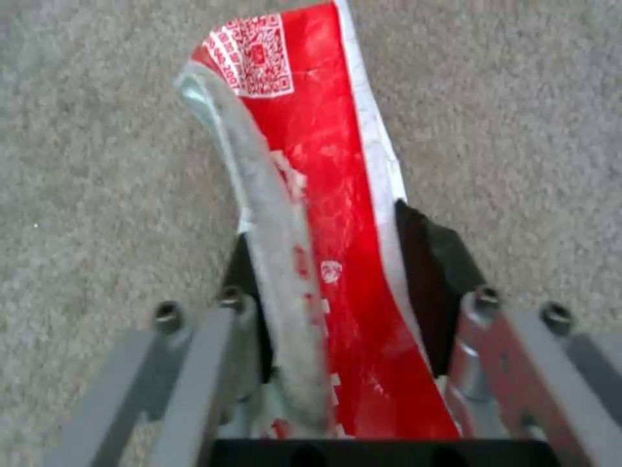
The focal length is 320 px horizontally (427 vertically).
point 314,72 camera range = 11.9 centimetres
estimated depth of point 166,197 = 13.4 centimetres
depth of point 191,31 = 15.0 centimetres
camera-to-point 25,235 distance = 13.3 centimetres
point 27,237 camera depth = 13.2 centimetres
